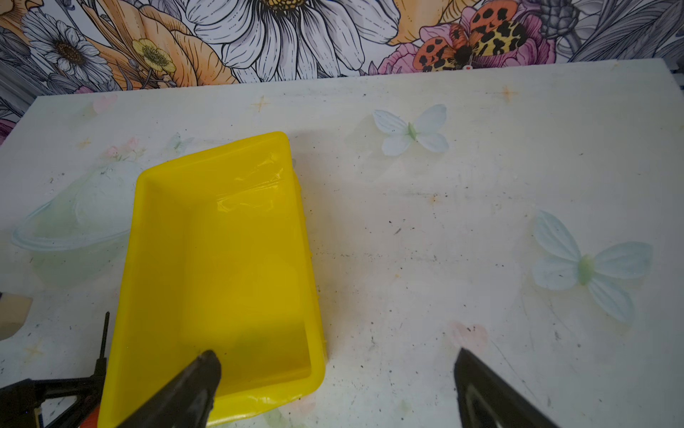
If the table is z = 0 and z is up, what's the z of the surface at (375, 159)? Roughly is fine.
0 inches
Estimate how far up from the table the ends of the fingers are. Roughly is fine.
7 inches
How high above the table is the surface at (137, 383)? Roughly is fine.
2 inches
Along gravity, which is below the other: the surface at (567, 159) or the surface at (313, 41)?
The surface at (567, 159)
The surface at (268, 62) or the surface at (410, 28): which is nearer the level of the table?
The surface at (268, 62)
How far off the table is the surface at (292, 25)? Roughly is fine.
3 inches
